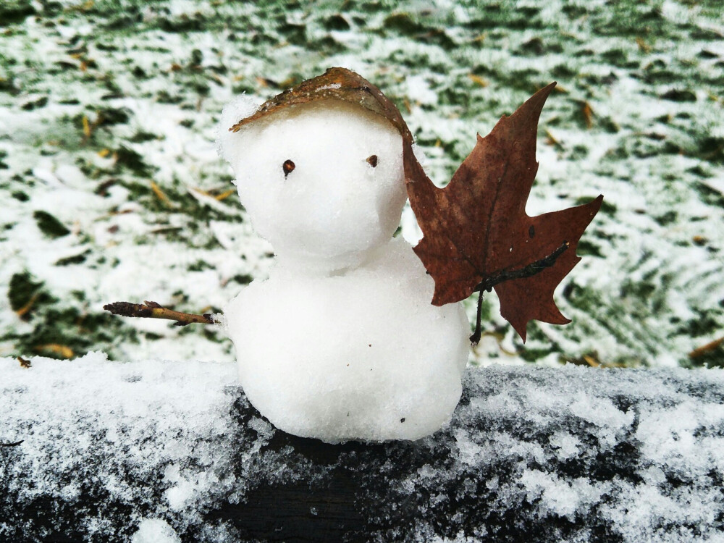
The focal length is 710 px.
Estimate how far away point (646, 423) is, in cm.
32.3
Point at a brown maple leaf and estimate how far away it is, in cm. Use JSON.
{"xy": [497, 226], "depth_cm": 29.1}
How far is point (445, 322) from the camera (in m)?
0.308
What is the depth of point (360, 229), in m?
0.284
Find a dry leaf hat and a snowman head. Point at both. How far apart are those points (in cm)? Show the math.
Dry leaf hat: at (350, 95), depth ~ 28.3 cm
Snowman head: at (318, 178), depth ~ 27.8 cm
Difference across the image ~ 3.6 cm
Depth difference = 28.3 - 27.8 = 0.5 cm
Distance = sqrt(difference across the image**2 + depth difference**2) = sqrt(3.6**2 + 0.5**2) = 3.6 cm
